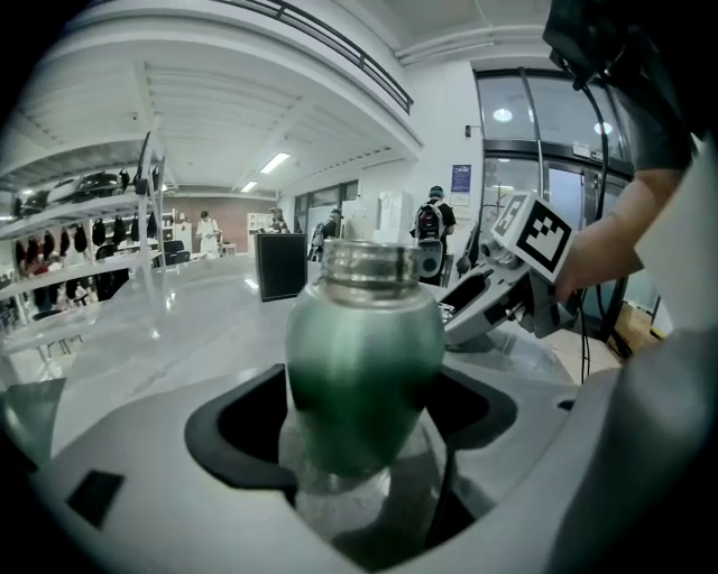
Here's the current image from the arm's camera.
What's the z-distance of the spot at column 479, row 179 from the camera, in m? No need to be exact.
2.0 metres.

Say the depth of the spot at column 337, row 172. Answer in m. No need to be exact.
3.9 metres.

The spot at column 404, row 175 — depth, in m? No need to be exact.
2.8 metres.

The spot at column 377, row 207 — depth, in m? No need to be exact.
2.8 metres.

